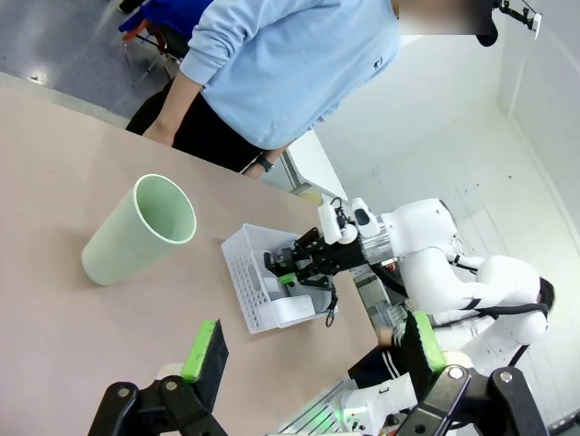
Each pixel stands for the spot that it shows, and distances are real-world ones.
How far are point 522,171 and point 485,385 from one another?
3516 millimetres

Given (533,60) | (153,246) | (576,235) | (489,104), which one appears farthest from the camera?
(489,104)

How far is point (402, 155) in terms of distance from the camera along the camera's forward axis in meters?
3.450

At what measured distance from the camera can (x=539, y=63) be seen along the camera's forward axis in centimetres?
199.5

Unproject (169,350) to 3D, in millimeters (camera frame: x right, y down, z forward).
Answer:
(-176, 194, 439)

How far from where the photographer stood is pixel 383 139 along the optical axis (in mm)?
2993

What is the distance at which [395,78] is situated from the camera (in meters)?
2.255

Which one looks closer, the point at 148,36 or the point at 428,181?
the point at 148,36

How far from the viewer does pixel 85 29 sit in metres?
1.879

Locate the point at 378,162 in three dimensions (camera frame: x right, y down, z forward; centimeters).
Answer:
(92.6, -58.5, 338.7)

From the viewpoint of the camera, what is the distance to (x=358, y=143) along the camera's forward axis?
293.1cm

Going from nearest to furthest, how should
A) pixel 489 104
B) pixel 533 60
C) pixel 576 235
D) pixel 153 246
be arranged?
pixel 153 246 → pixel 533 60 → pixel 576 235 → pixel 489 104

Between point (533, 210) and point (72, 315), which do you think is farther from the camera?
point (533, 210)

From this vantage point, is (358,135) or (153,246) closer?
(153,246)

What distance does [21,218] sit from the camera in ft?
1.071

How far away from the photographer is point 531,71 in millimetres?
2163

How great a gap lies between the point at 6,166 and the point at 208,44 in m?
0.443

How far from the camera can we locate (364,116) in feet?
8.391

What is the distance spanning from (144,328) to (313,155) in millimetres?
1359

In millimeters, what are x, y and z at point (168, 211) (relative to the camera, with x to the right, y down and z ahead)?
(-151, -9, 397)

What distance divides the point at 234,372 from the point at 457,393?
51.3 cm

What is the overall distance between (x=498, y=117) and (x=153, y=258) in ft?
12.175

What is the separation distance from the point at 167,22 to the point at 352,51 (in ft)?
7.223
